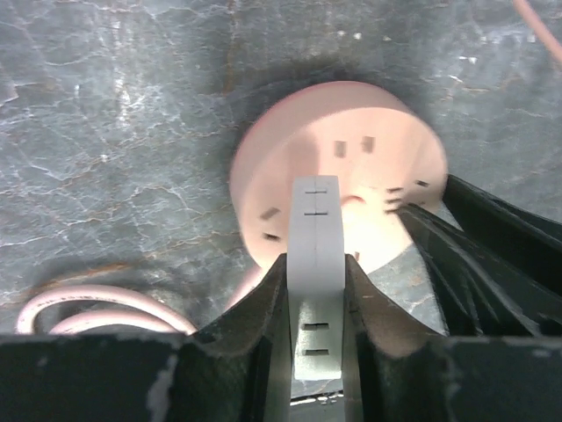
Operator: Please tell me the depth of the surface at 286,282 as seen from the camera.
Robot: 11.2 centimeters.
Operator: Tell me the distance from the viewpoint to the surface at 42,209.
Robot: 18.5 centimeters.
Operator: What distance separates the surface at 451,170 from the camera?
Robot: 21.0 centimeters.
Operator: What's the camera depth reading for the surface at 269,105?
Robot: 17.2 centimeters.
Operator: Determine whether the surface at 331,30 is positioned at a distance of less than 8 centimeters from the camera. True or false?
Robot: False.
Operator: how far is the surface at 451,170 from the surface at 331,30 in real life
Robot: 10.8 centimeters.
